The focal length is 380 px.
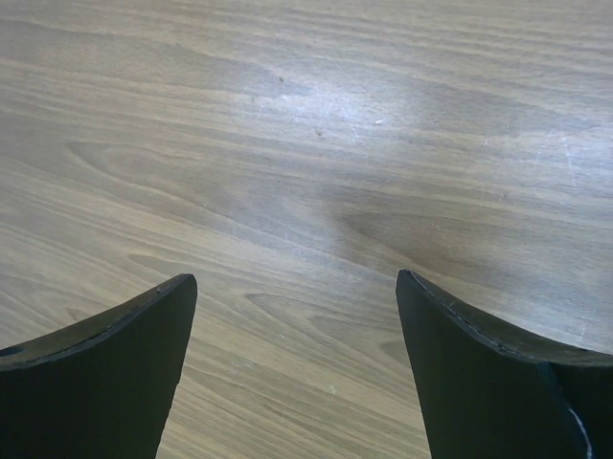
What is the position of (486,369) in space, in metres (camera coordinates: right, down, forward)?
(0.036, 0.028, 0.075)

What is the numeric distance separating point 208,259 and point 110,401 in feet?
0.550

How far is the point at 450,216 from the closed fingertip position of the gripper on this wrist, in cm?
9.2

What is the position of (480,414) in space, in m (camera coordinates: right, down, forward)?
(0.036, 0.038, 0.078)

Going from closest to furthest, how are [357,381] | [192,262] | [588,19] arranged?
[588,19] < [357,381] < [192,262]

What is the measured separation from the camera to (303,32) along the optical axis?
20.1cm

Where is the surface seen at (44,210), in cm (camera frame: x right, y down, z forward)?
(-21.3, -1.7, 30.2)

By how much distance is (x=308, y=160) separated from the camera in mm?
213

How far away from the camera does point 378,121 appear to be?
196 mm

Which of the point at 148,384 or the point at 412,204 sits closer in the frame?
the point at 148,384

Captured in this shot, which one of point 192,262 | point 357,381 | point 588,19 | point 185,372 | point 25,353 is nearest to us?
point 25,353

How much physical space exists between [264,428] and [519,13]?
28.0 cm

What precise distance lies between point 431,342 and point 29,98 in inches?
13.12

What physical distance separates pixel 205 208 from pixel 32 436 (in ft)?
0.618

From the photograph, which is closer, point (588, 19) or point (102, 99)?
point (588, 19)

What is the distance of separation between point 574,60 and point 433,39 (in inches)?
2.39

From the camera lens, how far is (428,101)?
0.609ft

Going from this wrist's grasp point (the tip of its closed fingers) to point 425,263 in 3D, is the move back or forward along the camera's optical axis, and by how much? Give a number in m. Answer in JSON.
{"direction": "forward", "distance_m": 0.051}

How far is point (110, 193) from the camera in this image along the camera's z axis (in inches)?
10.74

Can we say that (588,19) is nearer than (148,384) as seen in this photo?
No

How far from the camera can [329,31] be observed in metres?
0.196

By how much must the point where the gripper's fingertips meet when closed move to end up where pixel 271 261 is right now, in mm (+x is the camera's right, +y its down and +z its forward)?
(-17, -1, 85)

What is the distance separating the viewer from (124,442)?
92 mm

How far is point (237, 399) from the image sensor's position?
0.264 metres

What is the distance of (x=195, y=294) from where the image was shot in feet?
0.492

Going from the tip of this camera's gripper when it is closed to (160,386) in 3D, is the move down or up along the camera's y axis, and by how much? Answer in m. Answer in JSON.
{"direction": "down", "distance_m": 0.028}

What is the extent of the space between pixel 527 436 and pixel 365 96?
0.556ft
